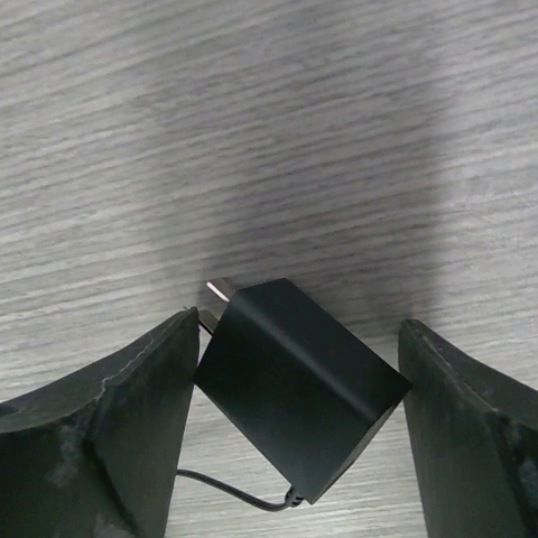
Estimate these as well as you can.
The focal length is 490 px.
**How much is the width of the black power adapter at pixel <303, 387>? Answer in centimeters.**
5.0 centimeters

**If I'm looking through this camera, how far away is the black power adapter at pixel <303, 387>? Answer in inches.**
4.8 inches

